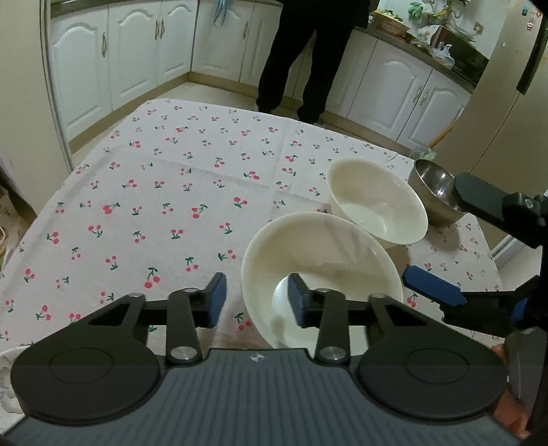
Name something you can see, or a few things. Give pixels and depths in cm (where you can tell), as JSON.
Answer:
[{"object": "cherry-print tablecloth", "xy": [154, 205], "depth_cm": 19.5}, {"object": "fridge", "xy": [496, 102]}, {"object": "steel bowl", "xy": [435, 191]}]

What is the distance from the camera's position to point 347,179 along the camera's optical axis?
22.8cm

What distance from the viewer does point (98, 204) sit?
182mm

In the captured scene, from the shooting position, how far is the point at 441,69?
97.1 centimetres

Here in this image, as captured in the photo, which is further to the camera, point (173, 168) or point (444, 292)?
point (173, 168)

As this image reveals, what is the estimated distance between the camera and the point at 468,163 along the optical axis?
756 millimetres

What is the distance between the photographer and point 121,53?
85.6 centimetres

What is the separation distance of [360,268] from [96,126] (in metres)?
1.24

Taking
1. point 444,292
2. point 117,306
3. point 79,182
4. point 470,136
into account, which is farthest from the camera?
point 470,136

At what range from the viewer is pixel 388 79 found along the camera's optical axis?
3.759 ft

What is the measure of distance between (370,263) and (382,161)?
0.655 ft

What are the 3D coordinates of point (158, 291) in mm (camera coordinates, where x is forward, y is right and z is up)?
(150, -67, -48)

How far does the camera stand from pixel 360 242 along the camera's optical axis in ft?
0.55

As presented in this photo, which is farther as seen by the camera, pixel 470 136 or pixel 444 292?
pixel 470 136

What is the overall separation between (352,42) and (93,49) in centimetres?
125.6

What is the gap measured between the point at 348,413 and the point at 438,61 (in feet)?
5.24

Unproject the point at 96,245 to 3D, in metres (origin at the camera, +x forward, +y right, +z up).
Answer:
(0.159, -0.123, -0.021)

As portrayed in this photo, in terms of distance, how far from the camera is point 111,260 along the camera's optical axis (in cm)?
15.5
